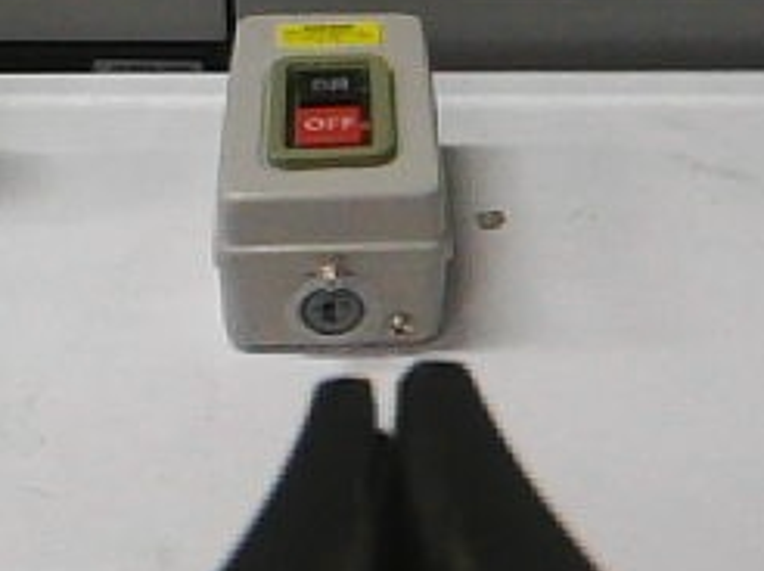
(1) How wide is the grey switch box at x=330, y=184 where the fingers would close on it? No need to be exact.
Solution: 56mm.
